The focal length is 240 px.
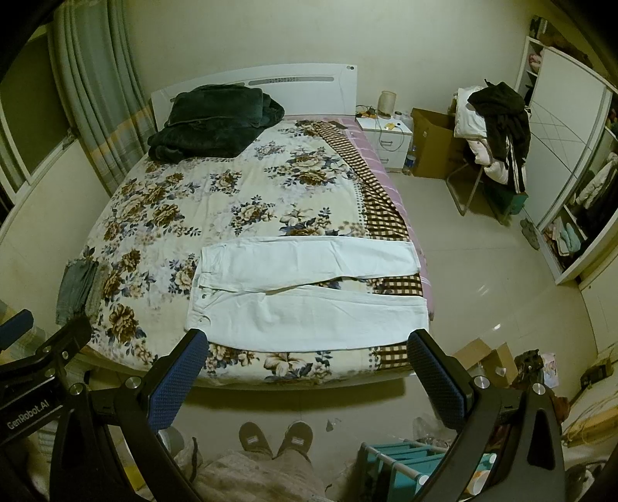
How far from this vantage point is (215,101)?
1285mm

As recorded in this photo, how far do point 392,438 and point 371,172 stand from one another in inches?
53.77

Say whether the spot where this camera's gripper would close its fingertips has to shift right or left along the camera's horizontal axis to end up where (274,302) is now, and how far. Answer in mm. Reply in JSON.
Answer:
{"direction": "left", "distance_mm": 113}

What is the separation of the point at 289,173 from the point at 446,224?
1.353 metres

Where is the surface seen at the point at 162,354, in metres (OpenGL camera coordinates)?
(-0.501, -0.320, -0.663)

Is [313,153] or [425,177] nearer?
[313,153]

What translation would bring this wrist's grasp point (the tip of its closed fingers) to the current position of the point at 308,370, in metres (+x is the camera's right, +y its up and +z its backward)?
(0.001, -0.298, -0.544)

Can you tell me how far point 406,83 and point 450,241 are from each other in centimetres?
146.5

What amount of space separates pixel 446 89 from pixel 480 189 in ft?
3.663

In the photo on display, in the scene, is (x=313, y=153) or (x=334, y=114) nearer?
(x=313, y=153)

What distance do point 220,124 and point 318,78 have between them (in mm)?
925

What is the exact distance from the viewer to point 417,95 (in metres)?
1.652

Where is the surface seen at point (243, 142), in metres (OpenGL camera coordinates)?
(-0.412, 0.757, -1.338)

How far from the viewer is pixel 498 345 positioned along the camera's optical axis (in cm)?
111.8

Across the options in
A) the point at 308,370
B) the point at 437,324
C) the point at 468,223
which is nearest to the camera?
the point at 308,370

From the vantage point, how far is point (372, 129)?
164.6 cm

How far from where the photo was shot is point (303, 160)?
1254 millimetres

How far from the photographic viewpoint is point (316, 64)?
142.0 cm

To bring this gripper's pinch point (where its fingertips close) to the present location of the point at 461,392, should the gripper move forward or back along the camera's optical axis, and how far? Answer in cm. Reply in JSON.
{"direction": "back", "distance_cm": 5.8}

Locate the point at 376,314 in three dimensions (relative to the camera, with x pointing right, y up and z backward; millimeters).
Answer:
(226, -173, -745)

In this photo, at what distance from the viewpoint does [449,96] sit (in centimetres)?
160.7

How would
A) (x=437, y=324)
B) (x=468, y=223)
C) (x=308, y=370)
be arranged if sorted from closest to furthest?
1. (x=308, y=370)
2. (x=437, y=324)
3. (x=468, y=223)

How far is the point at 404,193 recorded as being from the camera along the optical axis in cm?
189.1

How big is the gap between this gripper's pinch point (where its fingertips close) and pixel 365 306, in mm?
665

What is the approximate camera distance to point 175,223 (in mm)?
969

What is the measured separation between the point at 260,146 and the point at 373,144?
3.120 ft
